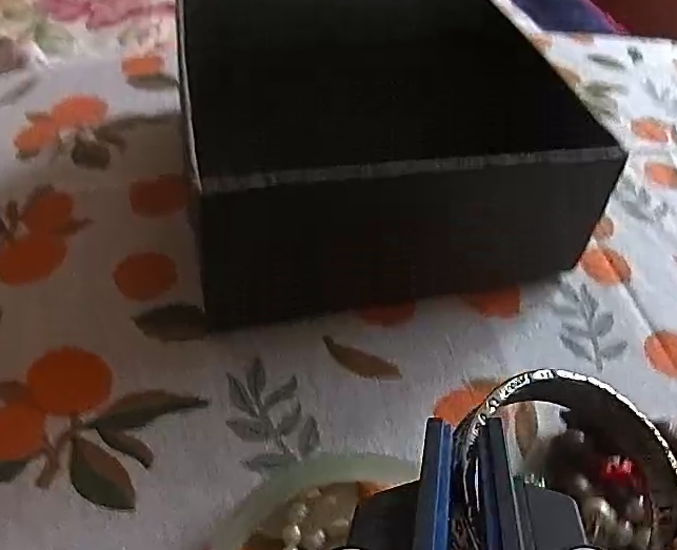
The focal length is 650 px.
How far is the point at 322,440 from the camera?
0.17 meters

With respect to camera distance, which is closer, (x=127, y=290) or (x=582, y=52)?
(x=127, y=290)

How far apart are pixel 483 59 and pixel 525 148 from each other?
0.160 ft

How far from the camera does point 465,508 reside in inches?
4.52

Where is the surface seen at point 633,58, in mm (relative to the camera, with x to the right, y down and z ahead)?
(176, -135, 352)

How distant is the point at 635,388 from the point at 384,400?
82mm

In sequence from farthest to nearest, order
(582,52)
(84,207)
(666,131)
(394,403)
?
(582,52), (666,131), (84,207), (394,403)

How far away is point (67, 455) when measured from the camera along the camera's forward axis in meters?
0.16

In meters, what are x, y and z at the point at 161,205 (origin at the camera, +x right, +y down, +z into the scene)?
(-0.065, -0.025, 0.230)

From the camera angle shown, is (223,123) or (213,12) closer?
(213,12)

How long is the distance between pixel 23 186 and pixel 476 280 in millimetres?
175

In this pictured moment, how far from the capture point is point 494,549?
0.08m

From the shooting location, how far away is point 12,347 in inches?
7.21

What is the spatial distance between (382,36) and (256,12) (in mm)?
56

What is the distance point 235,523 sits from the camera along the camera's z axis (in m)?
0.15

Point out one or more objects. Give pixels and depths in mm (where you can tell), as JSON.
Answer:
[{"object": "pale jade bangle", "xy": [267, 509]}, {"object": "silver bangle", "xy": [625, 435]}, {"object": "open black box", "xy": [404, 182], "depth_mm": 164}]

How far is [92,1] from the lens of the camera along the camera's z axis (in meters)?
0.93

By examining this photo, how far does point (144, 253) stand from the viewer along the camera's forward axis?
214 mm
